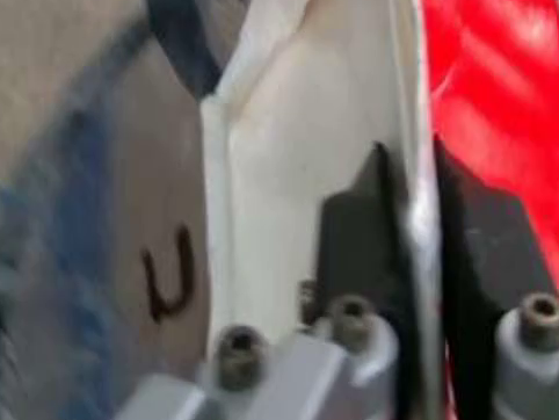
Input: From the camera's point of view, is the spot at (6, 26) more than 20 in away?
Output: Yes.
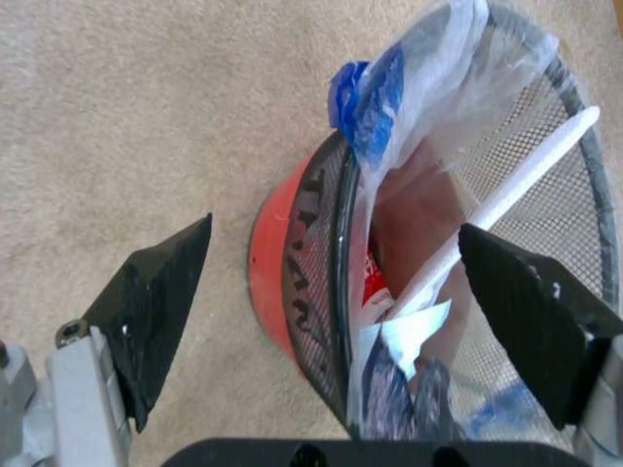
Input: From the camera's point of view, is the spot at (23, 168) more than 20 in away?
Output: No.
